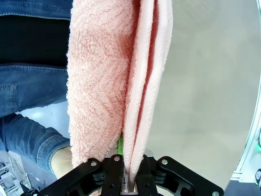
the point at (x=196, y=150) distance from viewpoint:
47.9 centimetres
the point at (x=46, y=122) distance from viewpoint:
202.2 centimetres
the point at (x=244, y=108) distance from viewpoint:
40.0 centimetres
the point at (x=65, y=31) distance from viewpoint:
36.2 centimetres
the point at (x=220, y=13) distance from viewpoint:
37.7 centimetres
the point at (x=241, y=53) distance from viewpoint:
37.6 centimetres
